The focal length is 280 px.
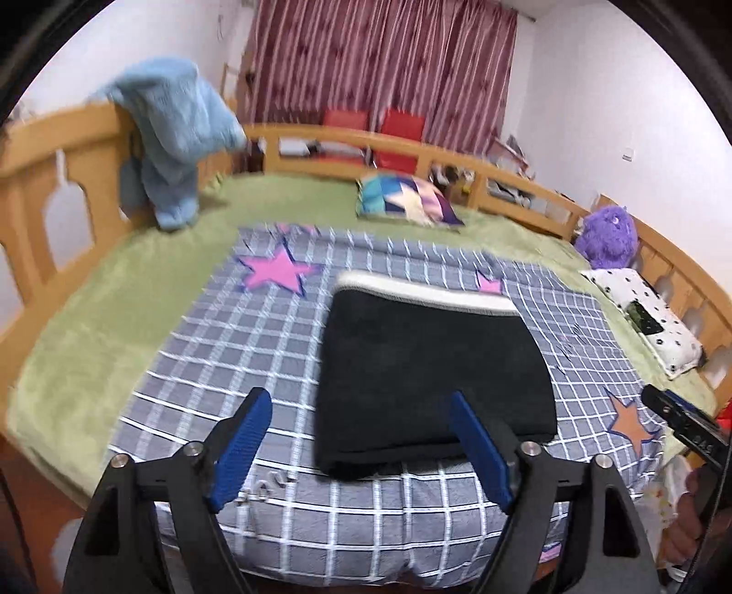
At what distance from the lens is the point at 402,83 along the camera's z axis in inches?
67.99

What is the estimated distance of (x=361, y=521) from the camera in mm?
214

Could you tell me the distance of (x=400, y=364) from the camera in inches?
12.83

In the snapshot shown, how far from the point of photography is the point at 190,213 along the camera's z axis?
0.626 metres

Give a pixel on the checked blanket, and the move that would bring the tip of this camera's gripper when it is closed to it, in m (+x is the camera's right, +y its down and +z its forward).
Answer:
(206,364), offset (-0.198, 0.026, 0.189)

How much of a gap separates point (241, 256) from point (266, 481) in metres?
0.453

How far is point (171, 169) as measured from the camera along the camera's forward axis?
539 millimetres

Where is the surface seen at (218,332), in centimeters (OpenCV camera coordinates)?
(-20.6, 2.2, 37.0)

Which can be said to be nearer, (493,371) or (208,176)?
(493,371)

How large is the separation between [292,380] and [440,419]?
178 mm

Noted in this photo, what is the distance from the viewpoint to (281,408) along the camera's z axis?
0.296 metres

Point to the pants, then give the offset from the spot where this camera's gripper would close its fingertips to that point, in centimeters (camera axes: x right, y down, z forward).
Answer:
(430, 373), offset (8.2, 3.2, 19.1)

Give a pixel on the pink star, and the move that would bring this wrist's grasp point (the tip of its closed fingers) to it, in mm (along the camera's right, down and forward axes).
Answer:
[276, 272], offset (-162, -121, 386)

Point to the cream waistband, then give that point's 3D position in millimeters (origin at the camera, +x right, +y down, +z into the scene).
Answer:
[426,292], at (98, -38, 417)

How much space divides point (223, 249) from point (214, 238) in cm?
7.4

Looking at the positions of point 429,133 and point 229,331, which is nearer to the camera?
point 229,331

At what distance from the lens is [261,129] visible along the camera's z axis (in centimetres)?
92.7

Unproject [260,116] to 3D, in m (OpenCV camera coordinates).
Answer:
(-0.872, -1.744, 1.861)

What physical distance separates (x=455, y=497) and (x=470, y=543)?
0.195 ft

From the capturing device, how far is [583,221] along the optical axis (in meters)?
1.117

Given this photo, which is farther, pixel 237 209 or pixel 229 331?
pixel 237 209
